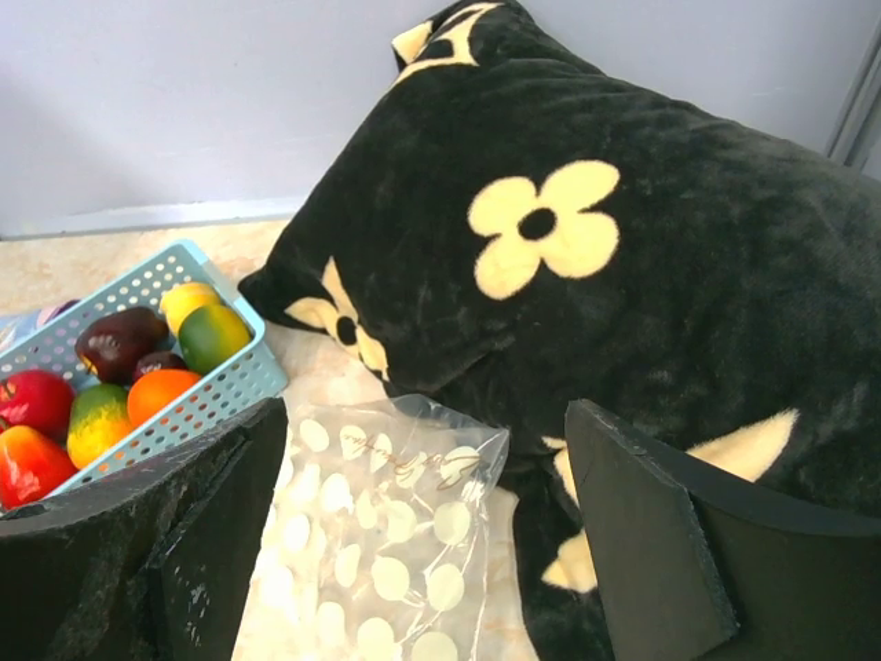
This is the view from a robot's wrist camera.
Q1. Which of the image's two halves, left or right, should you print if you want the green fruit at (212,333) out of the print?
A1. right

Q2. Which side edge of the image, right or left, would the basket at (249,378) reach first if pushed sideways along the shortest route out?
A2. left

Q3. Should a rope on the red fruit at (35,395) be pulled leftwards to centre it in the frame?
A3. no

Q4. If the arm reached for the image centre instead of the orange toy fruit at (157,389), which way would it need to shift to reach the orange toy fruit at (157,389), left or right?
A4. left

